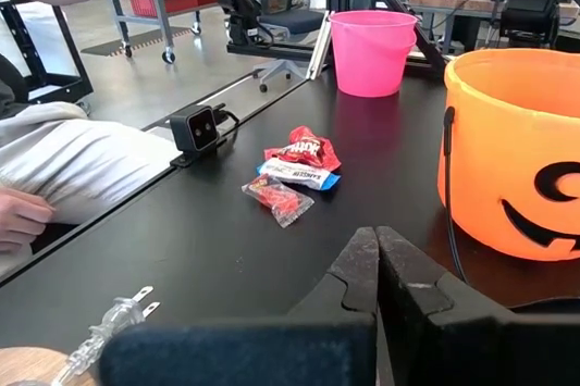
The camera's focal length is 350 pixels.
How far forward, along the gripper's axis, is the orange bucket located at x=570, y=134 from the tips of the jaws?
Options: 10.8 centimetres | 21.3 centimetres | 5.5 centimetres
10.8 centimetres
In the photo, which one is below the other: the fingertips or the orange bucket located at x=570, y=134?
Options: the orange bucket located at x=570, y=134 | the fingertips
the fingertips
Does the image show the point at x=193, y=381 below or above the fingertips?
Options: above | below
below
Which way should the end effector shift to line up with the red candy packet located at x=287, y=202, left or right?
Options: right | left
left
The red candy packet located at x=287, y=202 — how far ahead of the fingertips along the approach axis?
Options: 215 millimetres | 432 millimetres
215 millimetres
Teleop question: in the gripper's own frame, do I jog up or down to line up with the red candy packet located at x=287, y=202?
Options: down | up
down
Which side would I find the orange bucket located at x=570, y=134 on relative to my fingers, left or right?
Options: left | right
right
